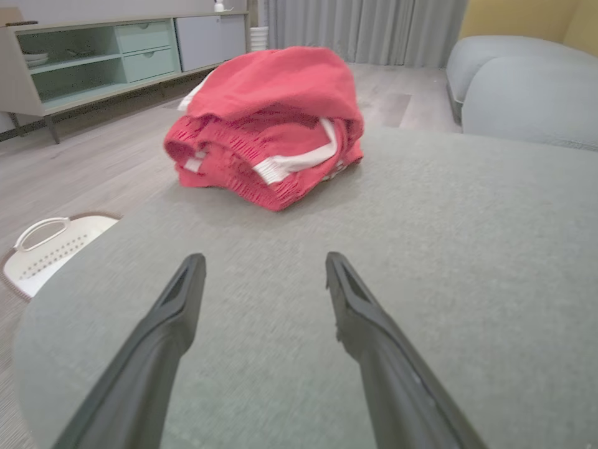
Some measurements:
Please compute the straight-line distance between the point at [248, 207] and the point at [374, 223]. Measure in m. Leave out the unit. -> 0.105
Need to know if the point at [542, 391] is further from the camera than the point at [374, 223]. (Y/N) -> N
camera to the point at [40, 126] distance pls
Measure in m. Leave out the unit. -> 1.541
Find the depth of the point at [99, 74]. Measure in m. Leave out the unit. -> 1.648
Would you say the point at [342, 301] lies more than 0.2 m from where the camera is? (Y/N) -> N
